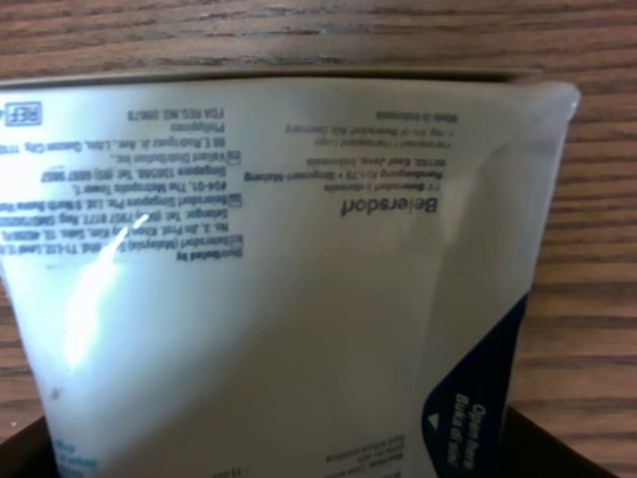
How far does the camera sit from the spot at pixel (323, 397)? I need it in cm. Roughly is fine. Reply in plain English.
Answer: From the lens, the spot at pixel (323, 397) is about 6 centimetres away.
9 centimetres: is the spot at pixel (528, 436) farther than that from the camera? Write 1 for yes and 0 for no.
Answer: 0
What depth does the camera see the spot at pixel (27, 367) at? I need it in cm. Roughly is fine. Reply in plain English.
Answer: The distance from the camera to the spot at pixel (27, 367) is 11 centimetres.
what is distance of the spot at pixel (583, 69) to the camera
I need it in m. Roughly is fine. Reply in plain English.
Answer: In camera coordinates, the spot at pixel (583, 69) has a depth of 0.09 metres.
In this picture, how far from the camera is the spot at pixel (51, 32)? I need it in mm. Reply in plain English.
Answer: From the viewpoint of this photo, the spot at pixel (51, 32) is 87 millimetres away.
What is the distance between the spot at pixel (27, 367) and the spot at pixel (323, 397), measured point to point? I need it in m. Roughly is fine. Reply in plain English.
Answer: The straight-line distance between the spot at pixel (27, 367) and the spot at pixel (323, 397) is 0.09 metres.
